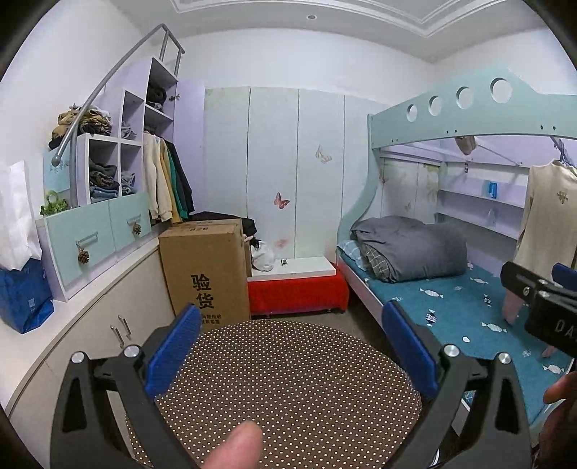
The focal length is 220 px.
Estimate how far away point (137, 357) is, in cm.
6.1
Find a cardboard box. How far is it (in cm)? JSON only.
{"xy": [203, 258], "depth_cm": 110.8}
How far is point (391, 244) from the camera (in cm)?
143.0
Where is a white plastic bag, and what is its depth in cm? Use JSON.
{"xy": [263, 256], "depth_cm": 167.5}
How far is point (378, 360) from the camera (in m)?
0.434
